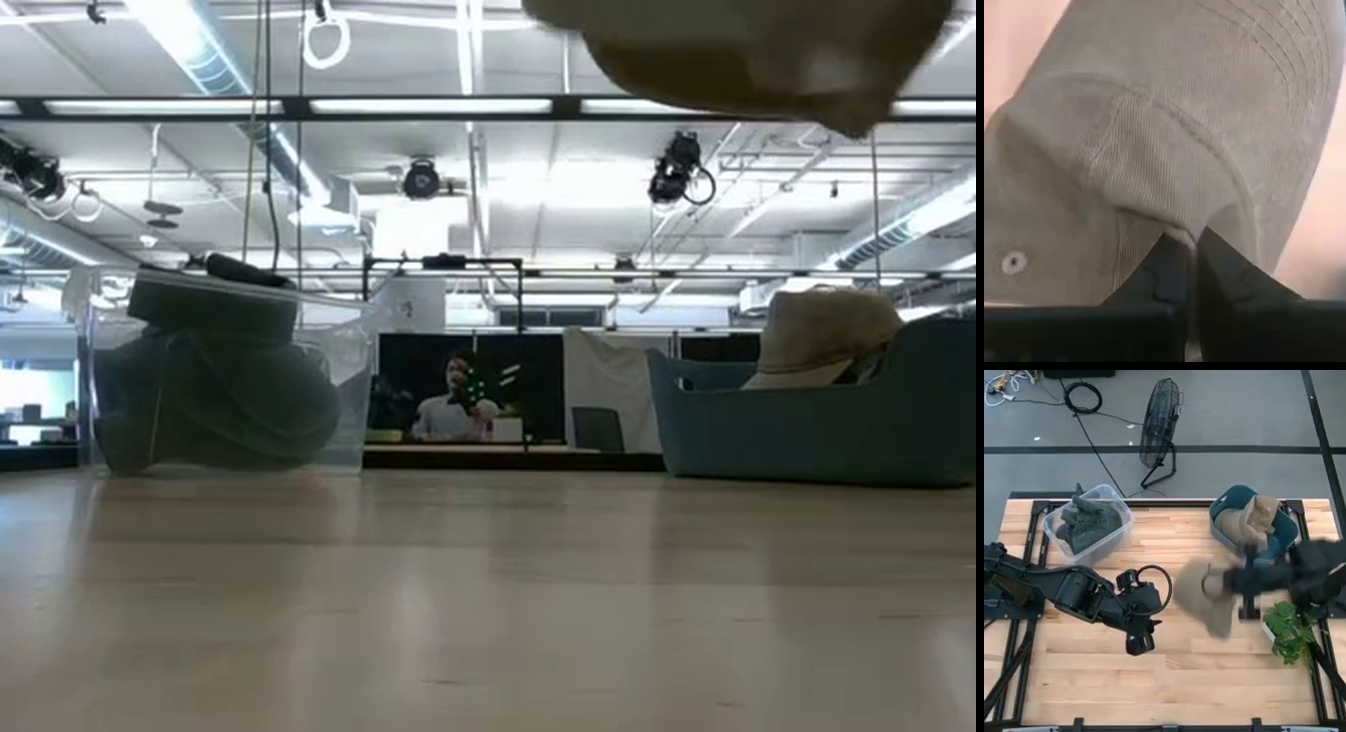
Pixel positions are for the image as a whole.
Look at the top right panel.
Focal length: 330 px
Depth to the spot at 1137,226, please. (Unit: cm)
11.5 cm
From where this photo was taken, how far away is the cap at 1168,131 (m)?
0.122 m
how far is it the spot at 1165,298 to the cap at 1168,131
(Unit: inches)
2.9 in
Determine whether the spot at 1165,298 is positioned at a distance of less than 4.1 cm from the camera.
Nope
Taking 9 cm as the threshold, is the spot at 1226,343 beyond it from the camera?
Nope
